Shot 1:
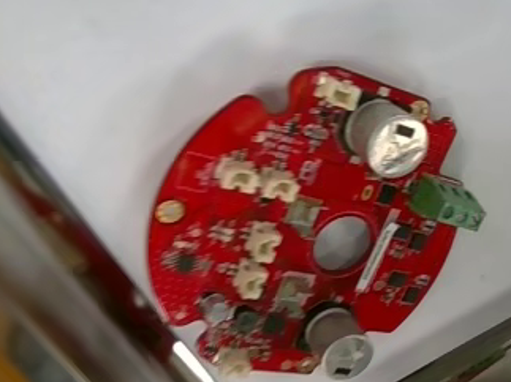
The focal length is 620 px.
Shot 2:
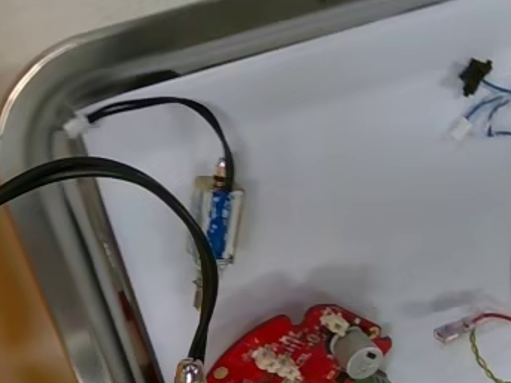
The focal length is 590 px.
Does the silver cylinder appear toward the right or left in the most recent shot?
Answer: right
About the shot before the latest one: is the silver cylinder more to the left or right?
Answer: right
